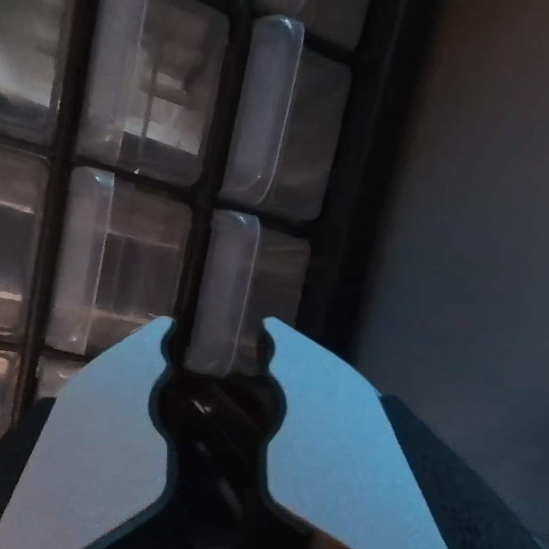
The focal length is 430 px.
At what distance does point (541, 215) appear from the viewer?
11.3 cm

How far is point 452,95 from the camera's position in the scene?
155 millimetres

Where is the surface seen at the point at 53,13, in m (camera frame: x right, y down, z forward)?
(-0.064, -0.072, 0.131)

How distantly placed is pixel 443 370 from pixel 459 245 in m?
0.036

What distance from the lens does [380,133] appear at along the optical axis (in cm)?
16.2

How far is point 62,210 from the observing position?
0.131 metres

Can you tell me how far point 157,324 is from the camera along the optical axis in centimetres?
11.7

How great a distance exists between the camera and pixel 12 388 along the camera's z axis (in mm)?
122

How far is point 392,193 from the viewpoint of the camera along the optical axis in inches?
6.62

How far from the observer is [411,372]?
0.438 ft

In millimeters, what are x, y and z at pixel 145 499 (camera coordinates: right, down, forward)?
(-21, 38, 63)

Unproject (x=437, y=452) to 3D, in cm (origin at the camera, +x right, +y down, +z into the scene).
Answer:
(3.0, 3.4, 7.9)

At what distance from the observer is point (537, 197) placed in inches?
4.57

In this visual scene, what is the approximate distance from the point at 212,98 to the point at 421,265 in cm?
8.6
